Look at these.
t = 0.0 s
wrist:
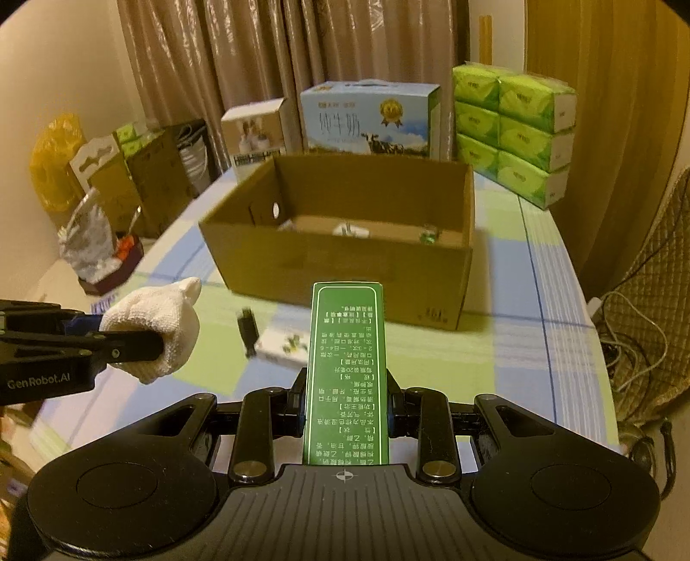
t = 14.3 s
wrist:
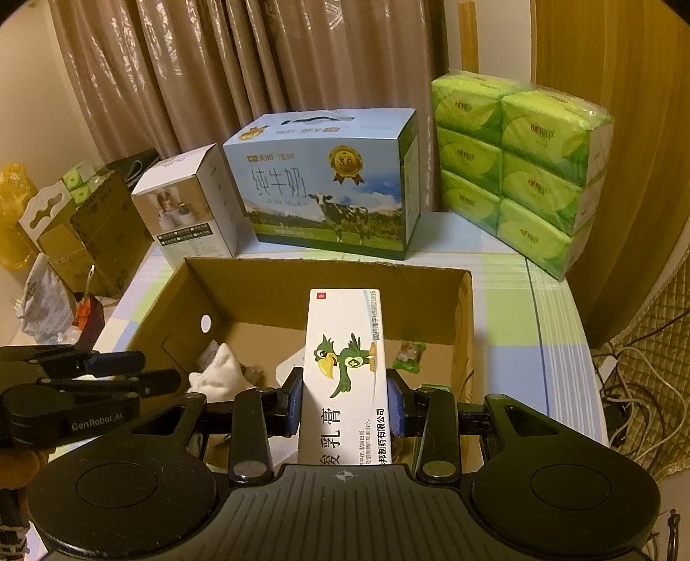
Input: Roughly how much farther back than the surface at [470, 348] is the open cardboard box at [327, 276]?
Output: Approximately 102 millimetres.
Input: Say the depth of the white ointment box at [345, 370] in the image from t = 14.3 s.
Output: Approximately 133 millimetres.
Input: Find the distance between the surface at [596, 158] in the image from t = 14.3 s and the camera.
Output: Approximately 271 millimetres.
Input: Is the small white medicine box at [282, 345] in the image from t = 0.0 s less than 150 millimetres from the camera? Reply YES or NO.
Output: NO.
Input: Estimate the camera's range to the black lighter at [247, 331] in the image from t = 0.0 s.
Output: Approximately 413 millimetres.
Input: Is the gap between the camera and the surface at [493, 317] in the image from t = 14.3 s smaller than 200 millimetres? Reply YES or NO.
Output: NO.
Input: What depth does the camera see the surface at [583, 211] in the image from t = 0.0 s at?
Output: Approximately 668 millimetres.
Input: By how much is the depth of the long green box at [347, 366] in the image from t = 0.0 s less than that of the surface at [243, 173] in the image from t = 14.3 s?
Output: 356 millimetres.
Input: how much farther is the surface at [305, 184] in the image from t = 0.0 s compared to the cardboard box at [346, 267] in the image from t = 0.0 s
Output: Approximately 181 millimetres.
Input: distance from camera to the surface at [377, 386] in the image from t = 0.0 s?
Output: Approximately 106 millimetres.
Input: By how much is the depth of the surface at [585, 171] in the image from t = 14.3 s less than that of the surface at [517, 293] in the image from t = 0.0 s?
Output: 137 millimetres.
